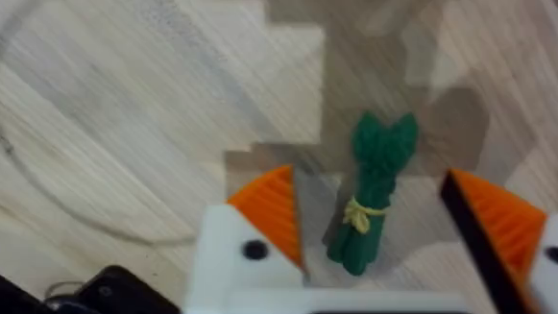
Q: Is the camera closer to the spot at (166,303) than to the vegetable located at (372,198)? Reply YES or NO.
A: NO
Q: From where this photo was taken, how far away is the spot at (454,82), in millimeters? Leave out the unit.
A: 189
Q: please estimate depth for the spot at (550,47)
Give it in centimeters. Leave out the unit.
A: 18.1
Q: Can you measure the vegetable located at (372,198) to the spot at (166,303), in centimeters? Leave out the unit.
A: 16.7
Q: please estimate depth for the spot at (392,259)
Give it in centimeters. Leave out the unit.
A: 23.5
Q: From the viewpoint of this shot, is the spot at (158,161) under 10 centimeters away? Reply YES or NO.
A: NO
